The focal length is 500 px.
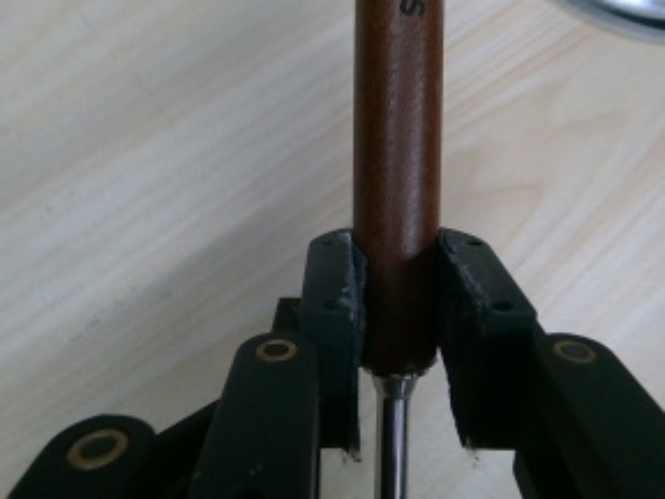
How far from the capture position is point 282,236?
14.4 centimetres

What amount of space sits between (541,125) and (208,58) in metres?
0.10

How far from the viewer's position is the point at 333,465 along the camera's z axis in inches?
5.02

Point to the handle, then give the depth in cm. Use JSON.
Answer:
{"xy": [398, 137], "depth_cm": 9.1}

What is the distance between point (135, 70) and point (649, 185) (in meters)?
0.16

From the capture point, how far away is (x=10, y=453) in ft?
0.43

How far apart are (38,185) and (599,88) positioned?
6.83 inches

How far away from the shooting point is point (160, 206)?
0.466 ft

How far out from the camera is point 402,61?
0.09 meters

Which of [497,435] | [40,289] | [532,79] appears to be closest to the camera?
[497,435]

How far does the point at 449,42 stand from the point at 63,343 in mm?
143

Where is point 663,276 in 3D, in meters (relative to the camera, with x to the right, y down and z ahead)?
(0.105, 0.008, 0.154)

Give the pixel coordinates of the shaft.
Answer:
[389,449]

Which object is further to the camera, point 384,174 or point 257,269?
point 257,269

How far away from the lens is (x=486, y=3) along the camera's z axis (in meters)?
0.16

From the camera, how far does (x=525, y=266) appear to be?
15.0 cm

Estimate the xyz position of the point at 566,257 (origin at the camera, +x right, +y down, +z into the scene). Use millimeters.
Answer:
(72, 3, 151)

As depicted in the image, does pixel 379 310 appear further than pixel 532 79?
No

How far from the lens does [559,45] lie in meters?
0.16
